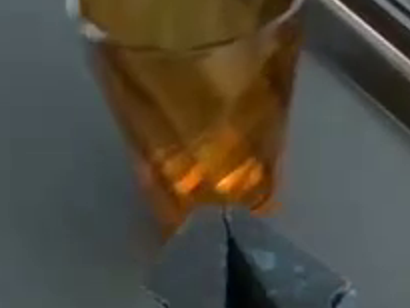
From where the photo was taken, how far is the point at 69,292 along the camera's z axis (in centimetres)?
31.1

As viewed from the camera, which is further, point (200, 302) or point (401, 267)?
point (401, 267)

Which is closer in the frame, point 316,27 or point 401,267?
point 401,267

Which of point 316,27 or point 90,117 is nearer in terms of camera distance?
point 90,117

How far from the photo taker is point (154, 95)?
0.822 ft

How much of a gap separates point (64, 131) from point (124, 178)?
0.046m

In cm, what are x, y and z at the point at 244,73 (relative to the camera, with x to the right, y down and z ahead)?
(1.5, -3.2, 25.1)

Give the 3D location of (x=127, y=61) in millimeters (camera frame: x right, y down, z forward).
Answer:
(-30, -35, 242)

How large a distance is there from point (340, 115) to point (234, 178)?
0.127 m

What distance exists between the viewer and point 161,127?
263 millimetres

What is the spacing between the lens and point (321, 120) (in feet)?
1.276

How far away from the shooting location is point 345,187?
0.367 meters

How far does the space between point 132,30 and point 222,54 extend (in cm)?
5.8

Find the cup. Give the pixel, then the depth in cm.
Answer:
(200, 96), 25.1 cm

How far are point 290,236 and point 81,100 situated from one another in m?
0.142

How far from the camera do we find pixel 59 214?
1.090ft

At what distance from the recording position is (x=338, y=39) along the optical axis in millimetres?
410

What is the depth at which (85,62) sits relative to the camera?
0.389m
